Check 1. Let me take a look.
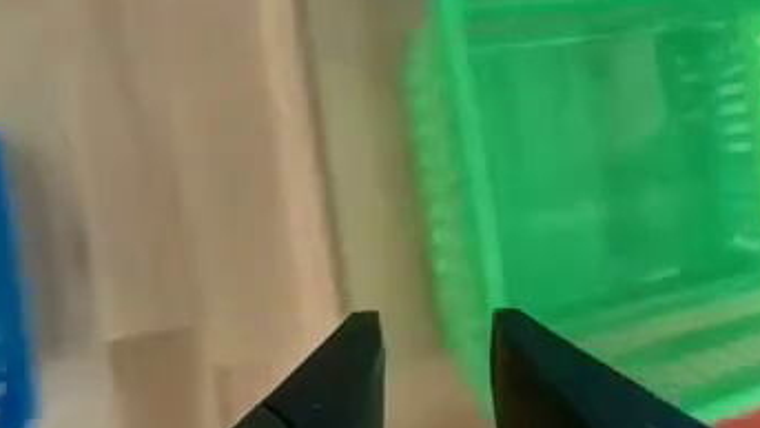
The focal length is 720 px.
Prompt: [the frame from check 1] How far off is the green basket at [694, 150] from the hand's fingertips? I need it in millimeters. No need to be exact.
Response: 167

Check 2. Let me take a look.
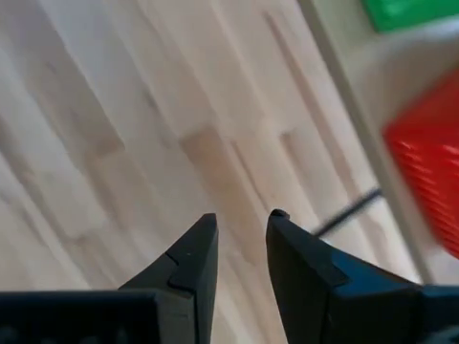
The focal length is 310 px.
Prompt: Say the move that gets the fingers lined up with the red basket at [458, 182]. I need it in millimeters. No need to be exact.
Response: 99 to the right, 4 up

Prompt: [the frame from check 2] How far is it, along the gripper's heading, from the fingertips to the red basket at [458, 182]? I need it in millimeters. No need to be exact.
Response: 32

